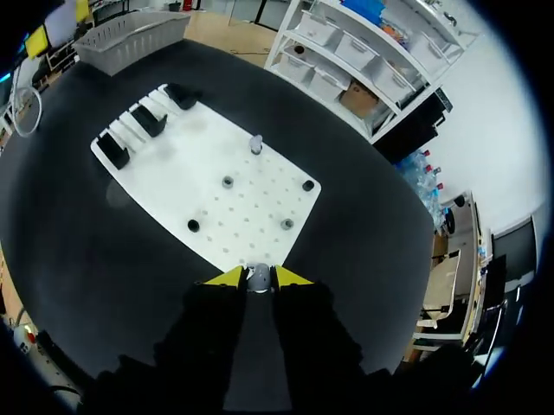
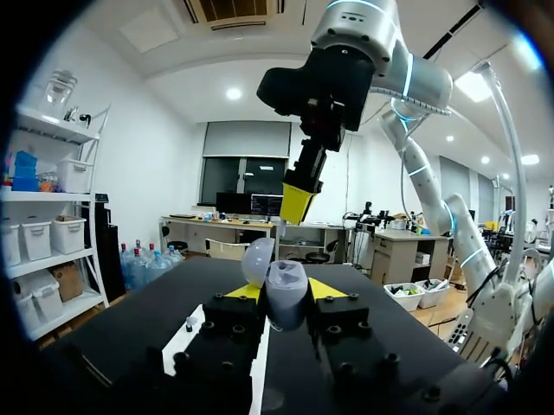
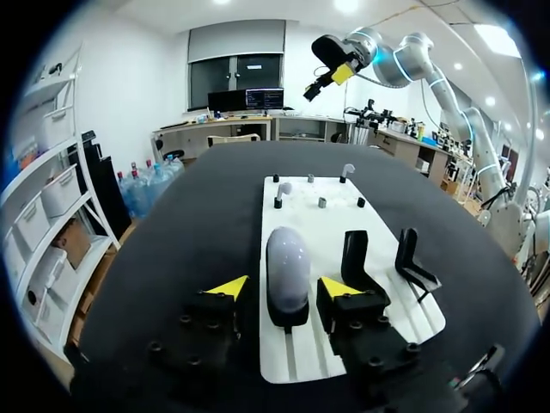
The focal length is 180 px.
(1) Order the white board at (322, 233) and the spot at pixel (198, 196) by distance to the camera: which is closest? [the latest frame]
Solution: The white board at (322, 233).
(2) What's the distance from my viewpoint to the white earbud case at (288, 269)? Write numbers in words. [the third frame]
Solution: Four inches.
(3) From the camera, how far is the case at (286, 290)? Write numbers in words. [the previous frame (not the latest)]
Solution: Four inches.
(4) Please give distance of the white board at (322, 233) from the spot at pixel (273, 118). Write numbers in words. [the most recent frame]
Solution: Ninety-one inches.
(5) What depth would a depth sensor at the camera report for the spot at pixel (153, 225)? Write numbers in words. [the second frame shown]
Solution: Eighty-three inches.
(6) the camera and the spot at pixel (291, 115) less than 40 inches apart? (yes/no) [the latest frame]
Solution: No.
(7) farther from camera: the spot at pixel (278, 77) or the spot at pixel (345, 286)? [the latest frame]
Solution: The spot at pixel (278, 77).
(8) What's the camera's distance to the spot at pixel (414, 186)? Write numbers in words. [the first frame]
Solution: Forty-six inches.
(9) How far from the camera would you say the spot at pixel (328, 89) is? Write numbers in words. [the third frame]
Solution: Ninety-three inches.
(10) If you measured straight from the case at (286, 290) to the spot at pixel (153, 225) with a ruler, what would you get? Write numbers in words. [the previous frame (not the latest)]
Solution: One hundred eight inches.
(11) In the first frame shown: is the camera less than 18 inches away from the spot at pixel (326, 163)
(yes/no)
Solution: Yes.
